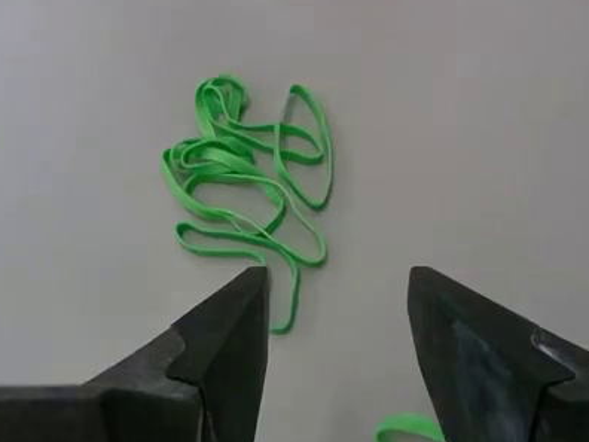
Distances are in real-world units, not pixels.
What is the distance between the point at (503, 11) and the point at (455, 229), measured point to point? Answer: About 0.174 m apart.
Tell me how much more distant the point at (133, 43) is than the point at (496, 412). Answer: Around 0.225 m deeper.
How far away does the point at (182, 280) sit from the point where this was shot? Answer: It's 0.213 m away.
